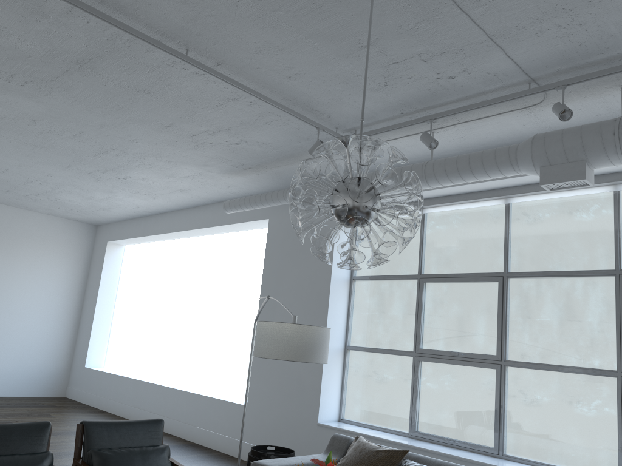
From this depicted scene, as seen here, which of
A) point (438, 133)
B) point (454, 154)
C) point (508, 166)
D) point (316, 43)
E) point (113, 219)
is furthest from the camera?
point (113, 219)

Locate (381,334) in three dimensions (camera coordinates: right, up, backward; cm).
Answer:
(204, -297, -1570)

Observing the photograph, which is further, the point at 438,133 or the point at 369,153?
the point at 438,133

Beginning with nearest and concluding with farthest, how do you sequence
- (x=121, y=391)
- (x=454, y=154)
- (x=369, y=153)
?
(x=369, y=153) < (x=454, y=154) < (x=121, y=391)

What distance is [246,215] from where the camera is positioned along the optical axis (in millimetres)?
7172

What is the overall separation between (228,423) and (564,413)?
49.6 feet

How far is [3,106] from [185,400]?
168 inches

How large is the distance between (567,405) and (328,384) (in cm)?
1503

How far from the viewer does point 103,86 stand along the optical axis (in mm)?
4328

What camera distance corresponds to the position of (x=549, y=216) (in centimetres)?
1965

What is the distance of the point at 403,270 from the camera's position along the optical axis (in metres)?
16.5

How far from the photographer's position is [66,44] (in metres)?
3.73

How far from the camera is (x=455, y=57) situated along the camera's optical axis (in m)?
3.41

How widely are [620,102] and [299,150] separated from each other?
276 cm

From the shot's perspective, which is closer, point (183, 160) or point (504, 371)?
point (504, 371)

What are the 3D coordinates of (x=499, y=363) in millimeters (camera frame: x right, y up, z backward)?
(1639, -1138, -4682)

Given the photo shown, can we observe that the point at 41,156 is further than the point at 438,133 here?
Yes

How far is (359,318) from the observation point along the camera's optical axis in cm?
1562

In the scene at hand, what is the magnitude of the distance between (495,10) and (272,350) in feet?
7.24

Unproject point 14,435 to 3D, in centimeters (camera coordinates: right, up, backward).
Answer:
(-186, -127, -337)

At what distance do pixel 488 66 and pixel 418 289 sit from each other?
2554 millimetres

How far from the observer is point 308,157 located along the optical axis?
549 cm

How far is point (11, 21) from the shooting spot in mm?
3507
